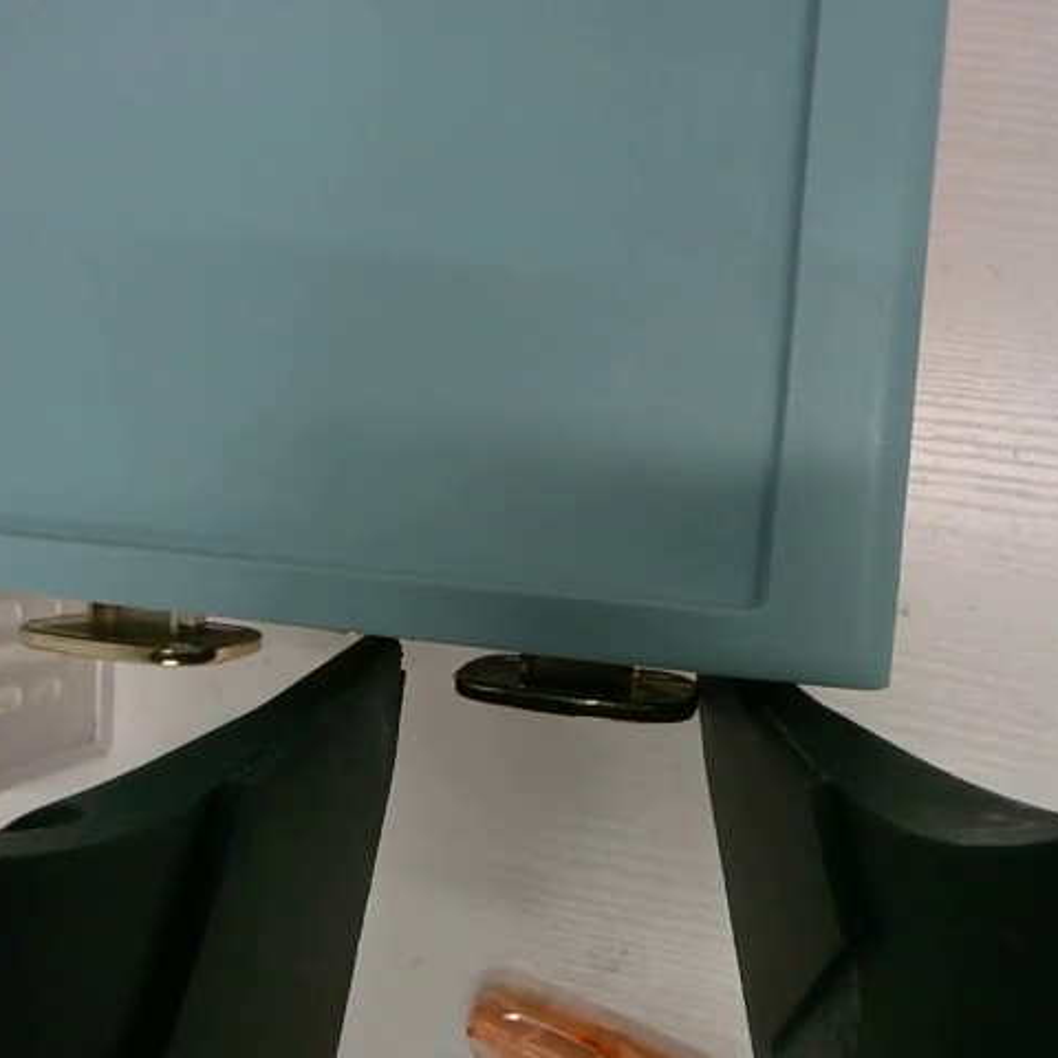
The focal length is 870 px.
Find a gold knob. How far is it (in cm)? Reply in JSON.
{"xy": [106, 633], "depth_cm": 14.6}
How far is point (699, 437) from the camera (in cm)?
10.5
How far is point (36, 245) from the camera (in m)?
0.121
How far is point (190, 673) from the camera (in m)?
0.280
